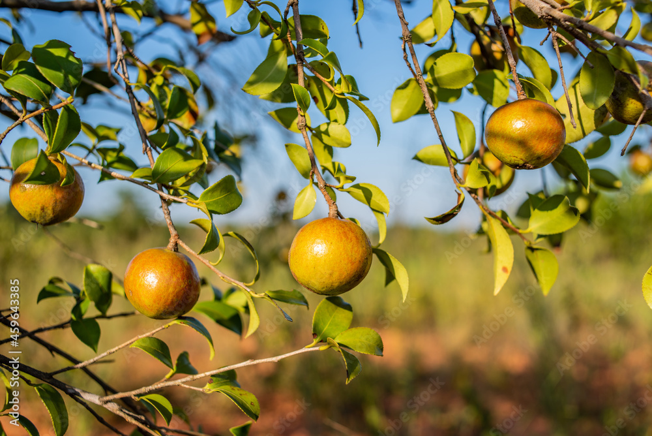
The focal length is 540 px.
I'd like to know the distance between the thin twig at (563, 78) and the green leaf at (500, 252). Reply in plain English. About 9.6 cm, straight-line.
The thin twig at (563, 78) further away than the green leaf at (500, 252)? no
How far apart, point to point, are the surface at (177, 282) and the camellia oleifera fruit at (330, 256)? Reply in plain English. It comes to 8.0 cm.
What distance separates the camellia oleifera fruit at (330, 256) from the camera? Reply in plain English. Somewhere near 24.5 cm.
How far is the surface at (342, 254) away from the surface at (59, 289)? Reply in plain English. ~20.8 cm
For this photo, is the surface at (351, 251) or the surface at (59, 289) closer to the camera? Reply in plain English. I'd say the surface at (351, 251).
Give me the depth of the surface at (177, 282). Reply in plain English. Approximately 26.7 cm.
